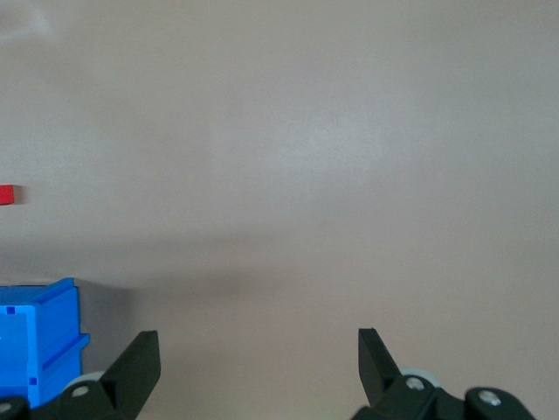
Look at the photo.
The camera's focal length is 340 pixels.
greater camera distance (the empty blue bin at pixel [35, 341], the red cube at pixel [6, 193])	The red cube.
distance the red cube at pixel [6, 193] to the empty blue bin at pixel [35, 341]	295 mm.
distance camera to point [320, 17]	629 mm.
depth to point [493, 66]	640 mm.
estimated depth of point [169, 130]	647 mm.
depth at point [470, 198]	664 mm.
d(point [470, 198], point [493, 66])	253 mm.
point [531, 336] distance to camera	692 mm.
